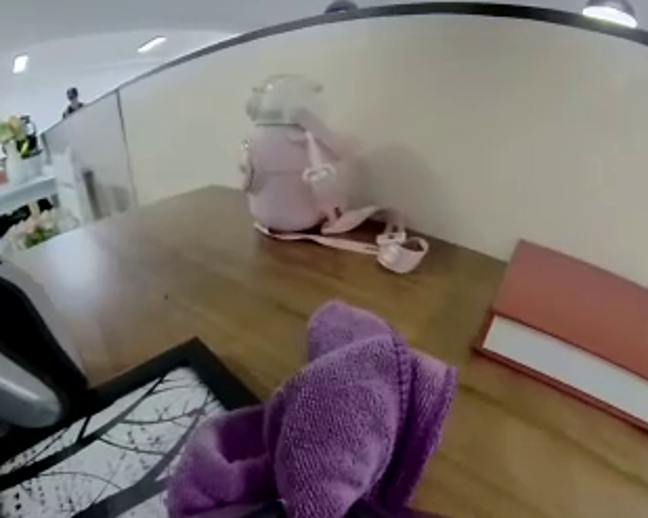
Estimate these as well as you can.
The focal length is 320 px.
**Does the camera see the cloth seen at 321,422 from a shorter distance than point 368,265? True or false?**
True

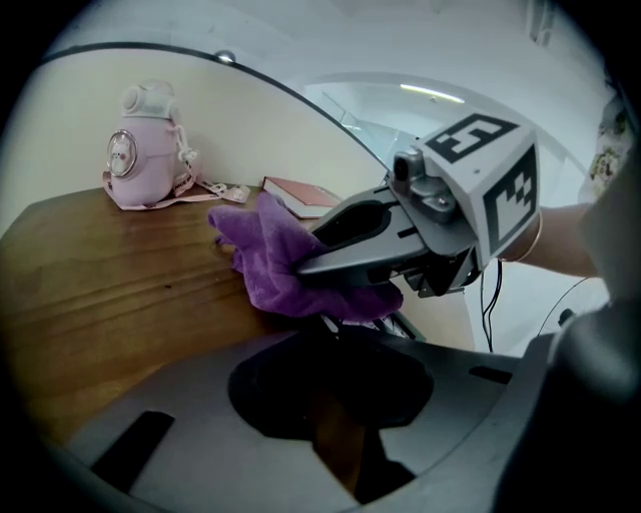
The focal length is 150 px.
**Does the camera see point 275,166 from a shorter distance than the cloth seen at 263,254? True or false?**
False

